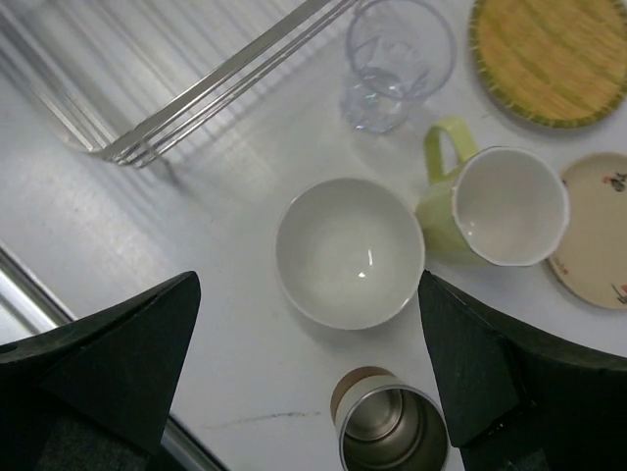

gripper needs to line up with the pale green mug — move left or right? right
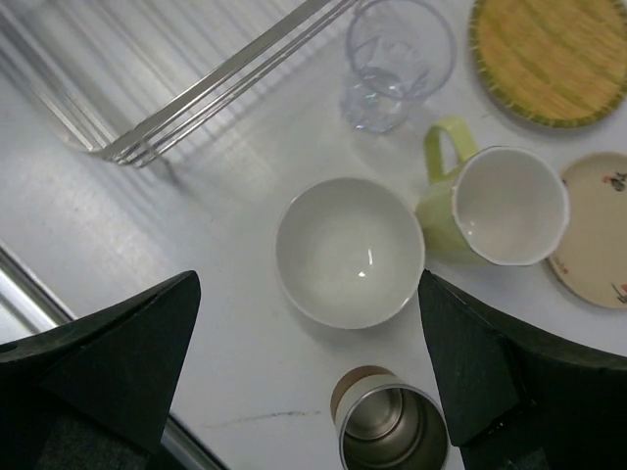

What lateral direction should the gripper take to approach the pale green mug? right
